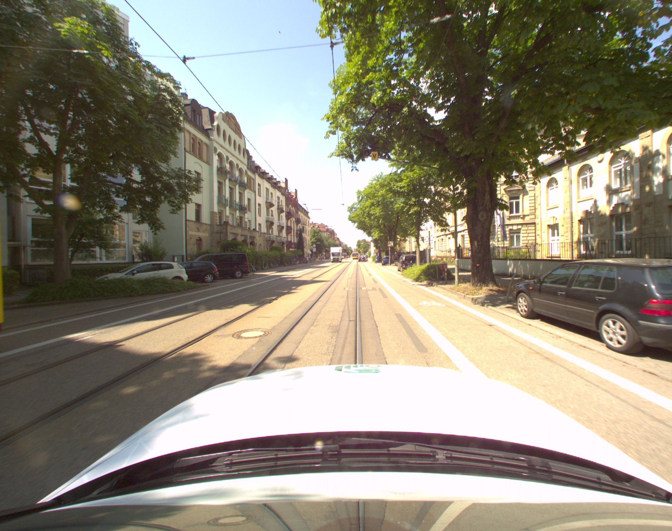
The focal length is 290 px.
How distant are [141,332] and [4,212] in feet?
9.70

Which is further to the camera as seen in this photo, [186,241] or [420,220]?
[186,241]

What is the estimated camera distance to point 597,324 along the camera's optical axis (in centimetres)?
474

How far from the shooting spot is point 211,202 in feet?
113

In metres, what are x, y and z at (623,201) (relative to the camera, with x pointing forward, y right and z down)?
(15.07, 16.11, -3.55)

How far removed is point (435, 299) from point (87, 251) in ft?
66.9

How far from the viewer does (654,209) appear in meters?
13.4

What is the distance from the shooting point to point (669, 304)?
12.5 feet

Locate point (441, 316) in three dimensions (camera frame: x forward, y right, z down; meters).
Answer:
(7.28, 2.71, 1.28)

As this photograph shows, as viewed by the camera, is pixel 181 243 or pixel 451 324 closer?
pixel 451 324

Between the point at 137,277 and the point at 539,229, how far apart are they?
90.7ft

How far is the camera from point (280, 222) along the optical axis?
202 feet

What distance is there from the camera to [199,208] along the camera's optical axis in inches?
1290

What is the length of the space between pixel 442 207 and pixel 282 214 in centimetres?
4900

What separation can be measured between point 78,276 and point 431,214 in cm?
2056

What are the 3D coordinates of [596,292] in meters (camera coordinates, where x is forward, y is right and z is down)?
(4.75, 4.51, 0.47)

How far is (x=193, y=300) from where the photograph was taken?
11405 mm

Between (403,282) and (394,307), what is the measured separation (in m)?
8.53

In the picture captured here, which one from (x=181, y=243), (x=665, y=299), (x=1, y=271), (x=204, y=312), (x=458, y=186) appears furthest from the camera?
(x=181, y=243)

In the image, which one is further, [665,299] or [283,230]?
[283,230]

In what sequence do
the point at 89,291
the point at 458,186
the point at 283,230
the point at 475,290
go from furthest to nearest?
1. the point at 283,230
2. the point at 89,291
3. the point at 458,186
4. the point at 475,290

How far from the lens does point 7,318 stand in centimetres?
521

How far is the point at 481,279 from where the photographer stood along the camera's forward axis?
10.9 m
